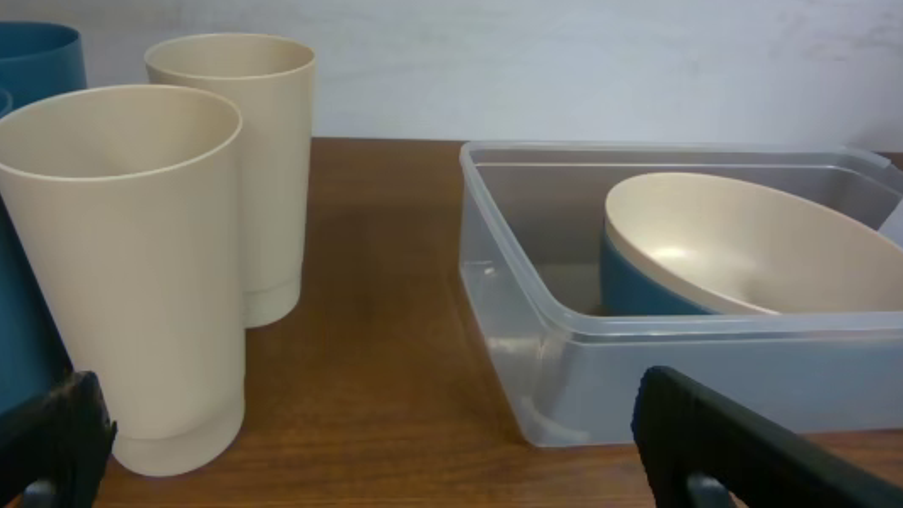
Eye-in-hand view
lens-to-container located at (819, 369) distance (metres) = 0.259
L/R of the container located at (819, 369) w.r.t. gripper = right
